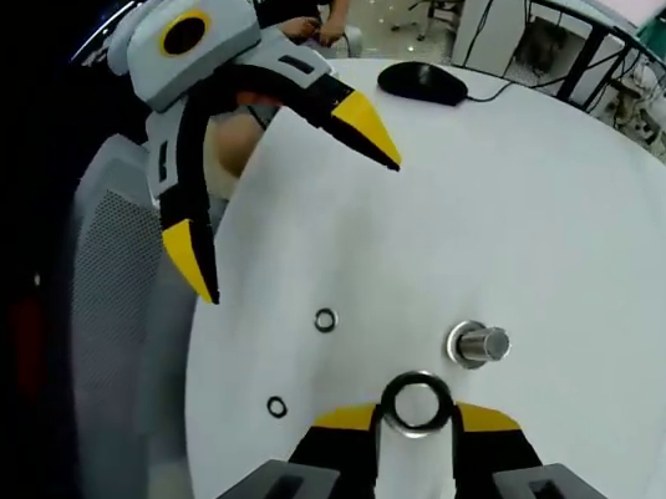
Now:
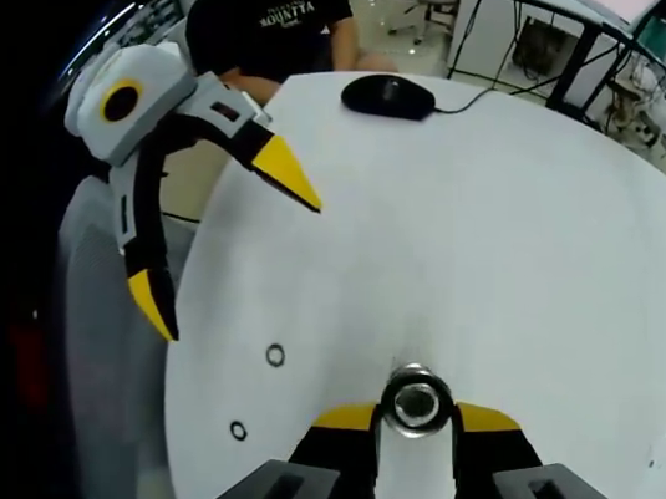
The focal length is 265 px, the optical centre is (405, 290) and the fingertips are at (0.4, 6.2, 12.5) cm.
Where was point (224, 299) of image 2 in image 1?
[263, 269]
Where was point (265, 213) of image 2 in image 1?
[305, 188]
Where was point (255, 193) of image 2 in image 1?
[294, 167]
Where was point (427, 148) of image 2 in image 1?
[460, 134]
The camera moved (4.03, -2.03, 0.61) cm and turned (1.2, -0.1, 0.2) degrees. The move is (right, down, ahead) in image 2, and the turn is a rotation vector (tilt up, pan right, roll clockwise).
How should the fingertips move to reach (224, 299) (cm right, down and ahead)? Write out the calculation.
Match in image 1: (263, 269)
Lens distortion: too large to triangulate
Depth ≈ 20.0 cm
Right of the camera ≈ -16.5 cm
Down from the camera ≈ 0.8 cm
From the fingertips = (right, down, depth) − fingertips = (-16.5, 0.8, 20.0) − (0.4, 6.2, 12.5) = (-16.9, -5.4, 7.5) cm
Would closing now pinch that exact spot? no
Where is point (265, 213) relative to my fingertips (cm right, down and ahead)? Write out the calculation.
Match in image 1: (305, 188)
Lens distortion: too large to triangulate
Depth ≈ 22.1 cm
Right of the camera ≈ -13.4 cm
Down from the camera ≈ -7.4 cm
From the fingertips = (right, down, depth) − fingertips = (-13.4, -7.4, 22.1) − (0.4, 6.2, 12.5) = (-13.8, -13.6, 9.6) cm
Would closing now pinch that exact spot? no
